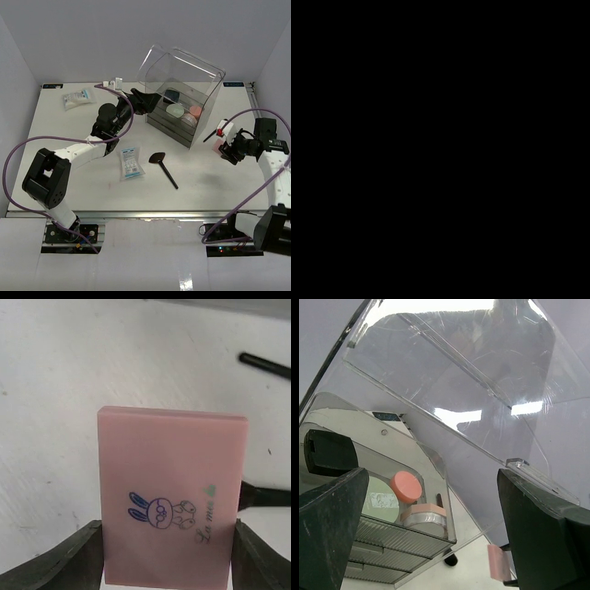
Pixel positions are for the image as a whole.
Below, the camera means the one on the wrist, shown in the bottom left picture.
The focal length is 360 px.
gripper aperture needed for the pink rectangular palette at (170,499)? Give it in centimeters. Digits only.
5.2

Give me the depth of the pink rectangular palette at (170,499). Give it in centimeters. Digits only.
13.6

